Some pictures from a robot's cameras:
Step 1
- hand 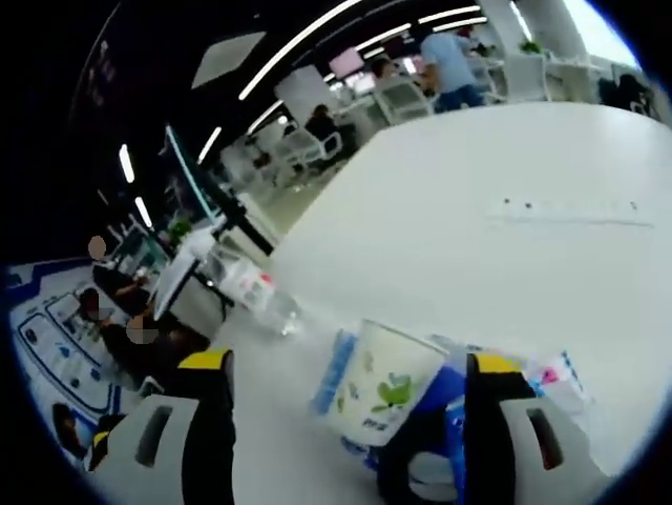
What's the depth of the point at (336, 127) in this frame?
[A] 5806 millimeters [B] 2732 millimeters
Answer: B
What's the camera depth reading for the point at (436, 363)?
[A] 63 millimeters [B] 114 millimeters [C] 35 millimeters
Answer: B
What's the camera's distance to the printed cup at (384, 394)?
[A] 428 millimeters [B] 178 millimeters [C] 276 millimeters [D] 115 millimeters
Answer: D
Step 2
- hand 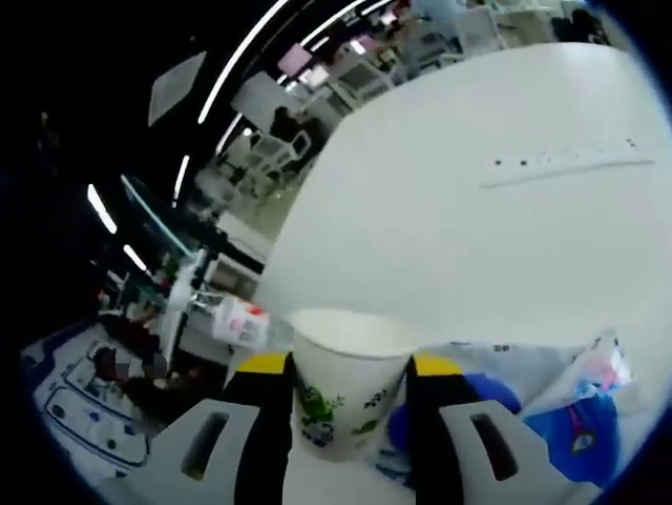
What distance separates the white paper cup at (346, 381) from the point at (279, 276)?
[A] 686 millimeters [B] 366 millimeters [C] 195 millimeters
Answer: B
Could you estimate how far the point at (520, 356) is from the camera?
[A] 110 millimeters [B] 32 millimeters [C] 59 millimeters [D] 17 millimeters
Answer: A
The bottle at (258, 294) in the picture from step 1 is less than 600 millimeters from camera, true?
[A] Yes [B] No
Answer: A
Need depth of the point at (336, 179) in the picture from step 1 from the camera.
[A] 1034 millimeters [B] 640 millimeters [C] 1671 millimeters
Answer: B
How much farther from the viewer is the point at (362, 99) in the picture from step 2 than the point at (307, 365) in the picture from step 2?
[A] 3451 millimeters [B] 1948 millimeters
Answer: B
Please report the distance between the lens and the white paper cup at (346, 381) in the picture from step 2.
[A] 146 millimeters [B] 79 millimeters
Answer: B
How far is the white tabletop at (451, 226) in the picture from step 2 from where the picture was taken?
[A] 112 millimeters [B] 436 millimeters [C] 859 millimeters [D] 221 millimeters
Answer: D
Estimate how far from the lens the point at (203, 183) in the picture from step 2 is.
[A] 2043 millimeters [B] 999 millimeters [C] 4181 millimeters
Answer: C
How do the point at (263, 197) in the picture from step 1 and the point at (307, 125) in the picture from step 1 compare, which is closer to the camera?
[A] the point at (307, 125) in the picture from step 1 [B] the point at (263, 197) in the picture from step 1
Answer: A
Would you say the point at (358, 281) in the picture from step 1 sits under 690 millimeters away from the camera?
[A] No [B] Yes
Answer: B
